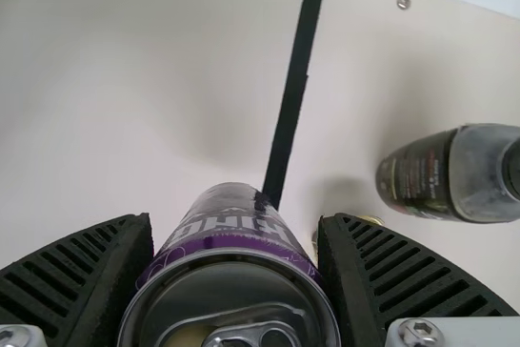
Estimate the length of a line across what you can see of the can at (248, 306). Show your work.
Physical size ≈ 4.7 cm
Edges: (130, 306), (330, 306)
Apparent size = 330 − 130 = 200 px
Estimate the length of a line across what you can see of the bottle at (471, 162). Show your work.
Physical size ≈ 6.3 cm
Edges: (471, 125), (471, 221)
Apparent size = 221 − 125 = 96 px
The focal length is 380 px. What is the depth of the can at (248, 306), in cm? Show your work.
Depth = focal length × physical size / apparent size = 380 × 4.7 / 200 = 8.9 cm
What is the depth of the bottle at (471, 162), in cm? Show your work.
Depth = focal length × physical size / apparent size = 380 × 6.3 / 96 = 24.9 cm
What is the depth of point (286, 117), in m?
0.35
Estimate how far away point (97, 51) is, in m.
0.33
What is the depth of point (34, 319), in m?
0.07
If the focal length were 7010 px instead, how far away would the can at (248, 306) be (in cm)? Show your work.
Depth = focal length × physical size / apparent size = 7010 × 4.7 / 200 = 164.7 cm
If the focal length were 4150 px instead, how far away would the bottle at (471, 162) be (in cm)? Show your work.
Depth = focal length × physical size / apparent size = 4150 × 6.3 / 96 = 272.3 cm
